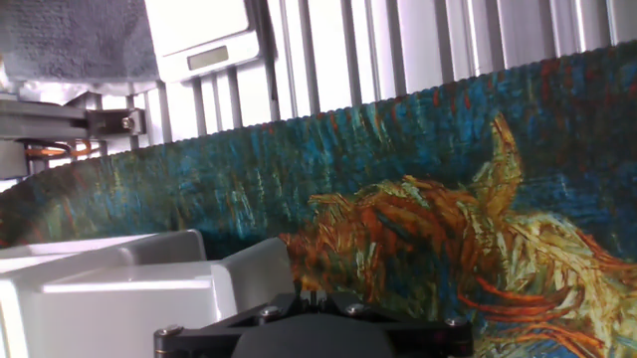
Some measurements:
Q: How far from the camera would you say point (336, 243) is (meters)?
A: 0.412 meters
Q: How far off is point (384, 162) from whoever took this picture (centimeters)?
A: 39.8 centimeters
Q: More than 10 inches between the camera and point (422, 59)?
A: yes
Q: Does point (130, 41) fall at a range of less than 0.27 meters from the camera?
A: no
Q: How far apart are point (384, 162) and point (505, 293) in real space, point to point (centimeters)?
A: 14.7 centimeters
